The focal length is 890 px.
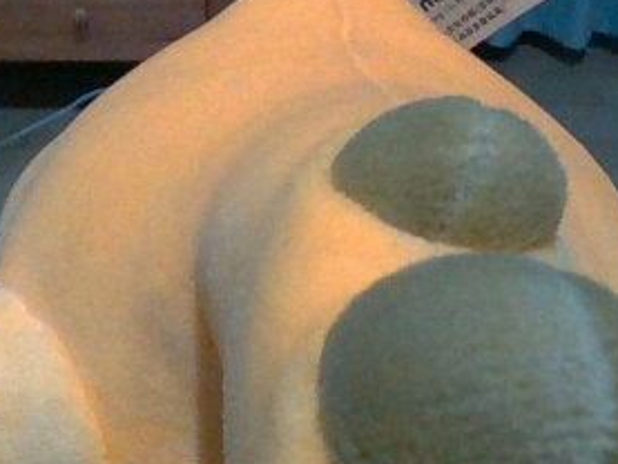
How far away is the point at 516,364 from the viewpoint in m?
0.061

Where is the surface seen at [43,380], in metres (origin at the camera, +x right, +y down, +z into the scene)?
(-0.038, 0.021, 0.124)

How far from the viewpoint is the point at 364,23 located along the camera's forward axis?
169 millimetres

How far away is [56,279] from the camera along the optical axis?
0.132 metres

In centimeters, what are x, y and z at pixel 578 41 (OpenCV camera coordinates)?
(49.2, -34.8, 163.0)

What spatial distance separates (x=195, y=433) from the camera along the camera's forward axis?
4.60 inches

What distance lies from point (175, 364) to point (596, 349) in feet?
0.223

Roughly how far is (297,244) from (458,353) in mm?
20

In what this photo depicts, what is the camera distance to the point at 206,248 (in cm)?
11.2

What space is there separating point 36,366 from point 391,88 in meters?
0.070

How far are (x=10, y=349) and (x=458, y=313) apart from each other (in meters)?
0.083

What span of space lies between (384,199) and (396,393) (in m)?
0.019

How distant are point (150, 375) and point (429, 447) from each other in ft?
0.223

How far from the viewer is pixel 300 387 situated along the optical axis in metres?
0.069

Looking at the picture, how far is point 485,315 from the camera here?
6.4 centimetres

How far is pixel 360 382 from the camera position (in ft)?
0.211

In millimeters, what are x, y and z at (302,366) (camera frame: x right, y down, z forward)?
(-1, 11, 69)

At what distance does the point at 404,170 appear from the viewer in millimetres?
75
